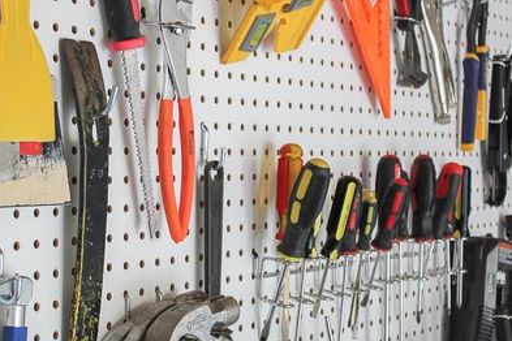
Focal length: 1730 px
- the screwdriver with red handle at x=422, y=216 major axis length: 22 centimetres
